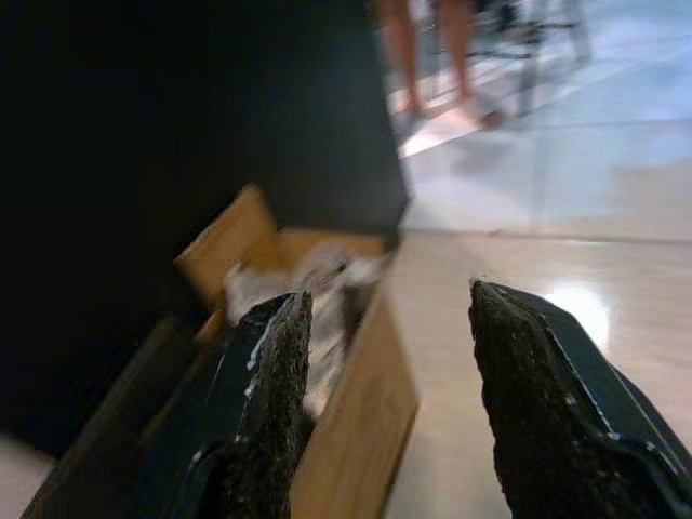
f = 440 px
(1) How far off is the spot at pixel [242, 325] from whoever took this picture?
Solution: Around 8.2 cm.
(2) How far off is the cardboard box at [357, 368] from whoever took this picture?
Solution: Around 54.1 cm.
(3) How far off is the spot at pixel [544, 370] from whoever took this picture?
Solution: Around 6.9 cm.
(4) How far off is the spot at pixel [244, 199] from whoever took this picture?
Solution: Around 60.8 cm.
